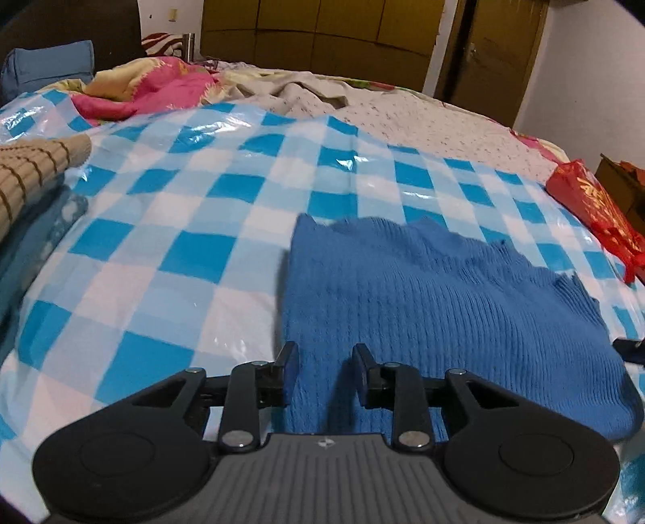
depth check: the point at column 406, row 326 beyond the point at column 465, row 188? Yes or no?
no
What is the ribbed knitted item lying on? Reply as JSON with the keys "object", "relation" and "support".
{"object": "blue ribbed knitted garment", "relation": "on", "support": "blue and white checked sheet"}
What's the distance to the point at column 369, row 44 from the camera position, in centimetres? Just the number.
157
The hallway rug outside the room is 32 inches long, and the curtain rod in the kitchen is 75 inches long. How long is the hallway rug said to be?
The hallway rug is said to be 32 inches long.
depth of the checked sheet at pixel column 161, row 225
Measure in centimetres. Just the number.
25
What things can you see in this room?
Blue knitted garment, checked plastic sheet, red bag, folded fabrics, patterned bedding, brown door, black gripper
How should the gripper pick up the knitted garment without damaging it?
Pinch a fold gently, lift slowly
